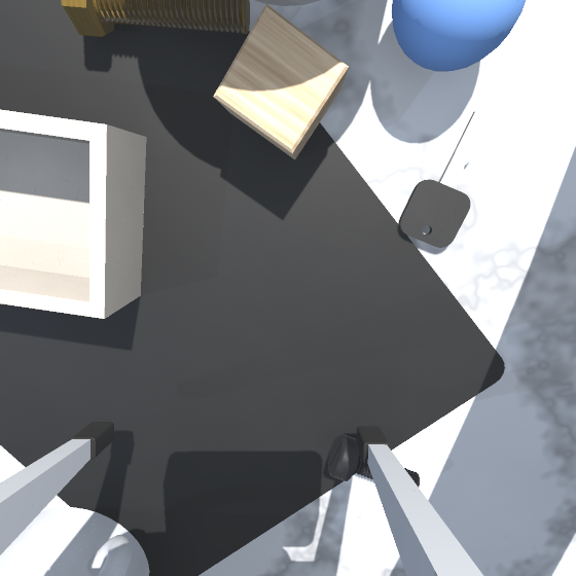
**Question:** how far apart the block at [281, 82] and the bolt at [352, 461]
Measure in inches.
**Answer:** 6.0 in

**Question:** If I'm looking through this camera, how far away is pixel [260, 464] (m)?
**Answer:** 0.192 m

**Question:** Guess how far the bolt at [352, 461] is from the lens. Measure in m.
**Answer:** 0.168 m

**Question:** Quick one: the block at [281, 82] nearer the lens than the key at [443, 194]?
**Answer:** Yes

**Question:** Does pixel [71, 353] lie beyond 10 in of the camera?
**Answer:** No

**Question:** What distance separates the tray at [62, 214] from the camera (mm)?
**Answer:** 161 mm

